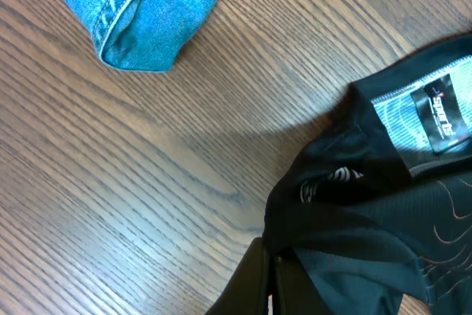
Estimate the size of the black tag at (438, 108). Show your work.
Physical size ~ 5.0 cm
Edge pixels: (429, 83), (452, 145)
Size in pixels = sqrt((452 - 429)**2 + (145 - 83)**2) = 66 px
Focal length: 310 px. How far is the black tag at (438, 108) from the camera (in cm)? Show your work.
Distance from the camera = focal length * physical size / size in pixels = 310 * 5.0 / 66 = 23.5 cm
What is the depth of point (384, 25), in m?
0.219
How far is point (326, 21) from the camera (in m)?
0.217
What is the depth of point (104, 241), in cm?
22.7
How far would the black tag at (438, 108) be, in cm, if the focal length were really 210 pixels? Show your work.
Distance from the camera = focal length * physical size / size in pixels = 210 * 5.0 / 66 = 15.9 cm
